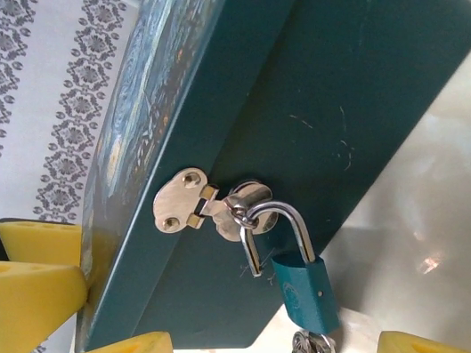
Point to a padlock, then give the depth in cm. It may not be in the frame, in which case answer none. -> x=302, y=286, 11.3 cm
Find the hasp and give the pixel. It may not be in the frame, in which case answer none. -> x=195, y=206
